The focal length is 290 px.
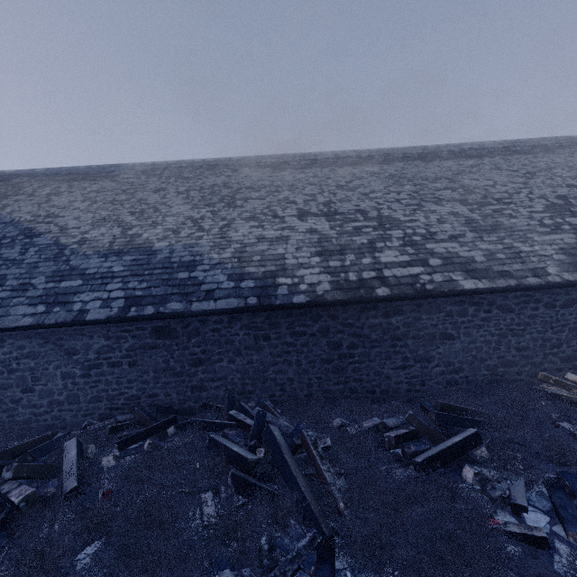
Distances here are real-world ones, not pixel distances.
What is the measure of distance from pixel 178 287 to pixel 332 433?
4988 millimetres

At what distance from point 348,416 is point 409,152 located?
12090 mm

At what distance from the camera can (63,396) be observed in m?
7.02

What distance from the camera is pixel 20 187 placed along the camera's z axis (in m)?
11.7

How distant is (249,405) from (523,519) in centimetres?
521

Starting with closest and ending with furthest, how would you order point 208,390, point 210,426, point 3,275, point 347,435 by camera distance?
point 347,435 → point 210,426 → point 208,390 → point 3,275

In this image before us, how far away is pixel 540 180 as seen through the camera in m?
11.0

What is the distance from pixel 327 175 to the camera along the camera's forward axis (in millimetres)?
12047

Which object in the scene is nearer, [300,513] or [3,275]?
[300,513]

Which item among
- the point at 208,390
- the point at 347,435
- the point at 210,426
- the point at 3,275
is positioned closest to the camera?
the point at 347,435

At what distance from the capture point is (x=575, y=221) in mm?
8906

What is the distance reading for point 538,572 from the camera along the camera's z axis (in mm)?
3127

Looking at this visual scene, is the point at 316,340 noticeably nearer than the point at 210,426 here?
No

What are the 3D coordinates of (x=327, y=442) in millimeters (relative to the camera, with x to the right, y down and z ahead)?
(715, 2801, 5258)

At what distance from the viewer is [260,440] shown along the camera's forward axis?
214 inches

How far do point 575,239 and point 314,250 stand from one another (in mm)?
7480

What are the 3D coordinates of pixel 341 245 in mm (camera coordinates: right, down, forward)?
(1532, -1244, 8383)

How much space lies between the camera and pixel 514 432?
214 inches

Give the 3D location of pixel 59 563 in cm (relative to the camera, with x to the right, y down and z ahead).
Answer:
(-288, 345, 362)

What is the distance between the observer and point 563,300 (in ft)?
24.0

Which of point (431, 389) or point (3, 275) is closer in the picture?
point (431, 389)

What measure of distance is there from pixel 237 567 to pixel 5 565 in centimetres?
290

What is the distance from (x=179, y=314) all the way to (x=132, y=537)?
4.14 metres
